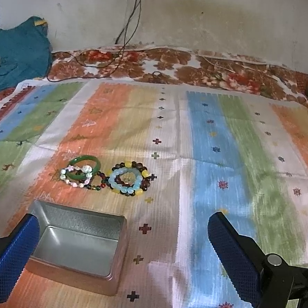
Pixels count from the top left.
Depth comparison of the empty tin @ (x=77, y=246) and the bed @ (x=231, y=71): the farther is the bed.
Measured in 3D, the distance from pixel (x=155, y=246) to the empty tin @ (x=77, y=246) is 0.116 m.
From the lens, pixel (x=60, y=278) is about 0.221 m away.
The z-distance from the camera to pixel (x=167, y=211) is 0.347 m.
Looking through the camera, pixel (x=232, y=47) is about 0.928 m away.
